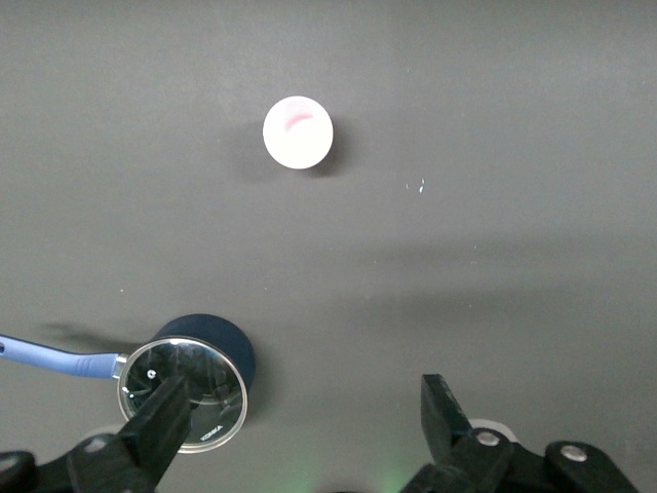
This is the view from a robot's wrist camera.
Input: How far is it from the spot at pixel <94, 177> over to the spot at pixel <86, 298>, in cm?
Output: I get 17.9 cm.
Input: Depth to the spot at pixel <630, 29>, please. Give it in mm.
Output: 471 mm or so.
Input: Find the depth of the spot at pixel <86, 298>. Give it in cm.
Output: About 57.8 cm.
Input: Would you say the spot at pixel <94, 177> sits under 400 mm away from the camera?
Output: no
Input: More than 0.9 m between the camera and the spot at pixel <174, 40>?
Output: no
